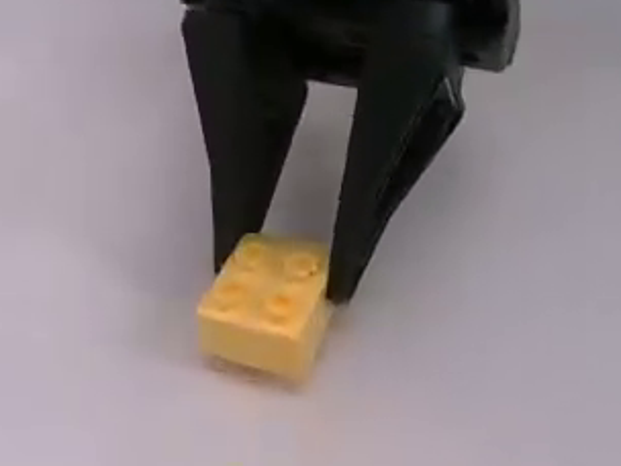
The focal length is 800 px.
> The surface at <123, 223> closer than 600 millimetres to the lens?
Yes
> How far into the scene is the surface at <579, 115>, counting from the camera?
334 millimetres
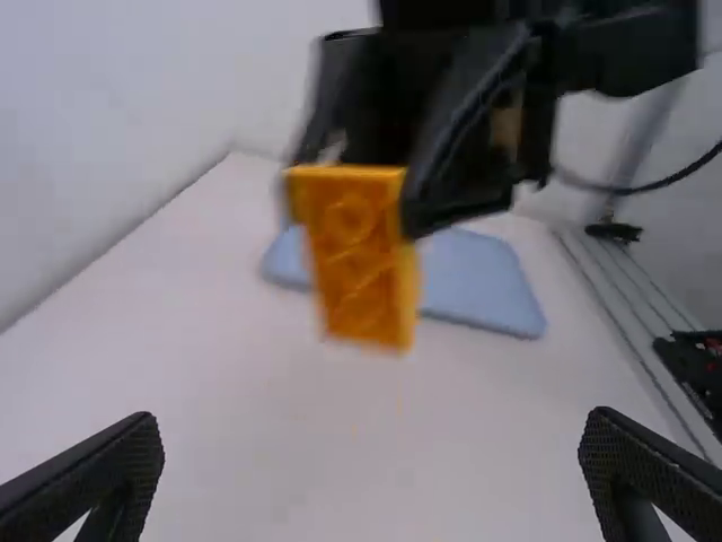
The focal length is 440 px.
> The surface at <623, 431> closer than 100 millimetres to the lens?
Yes
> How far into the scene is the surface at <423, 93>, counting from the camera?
171 millimetres
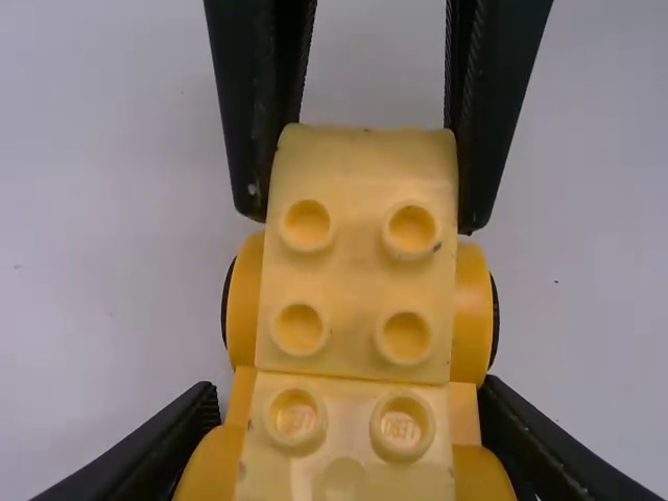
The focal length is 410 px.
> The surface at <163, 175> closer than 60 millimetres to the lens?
No
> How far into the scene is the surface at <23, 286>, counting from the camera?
121 millimetres
